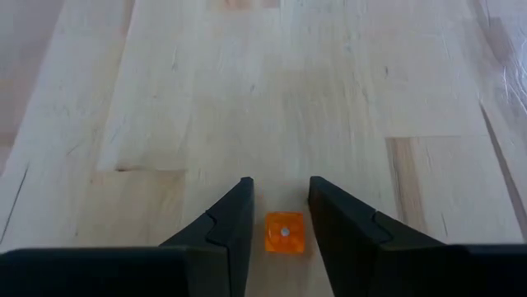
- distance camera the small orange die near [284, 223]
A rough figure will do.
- 4 inches
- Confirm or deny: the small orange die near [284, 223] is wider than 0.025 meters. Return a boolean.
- False
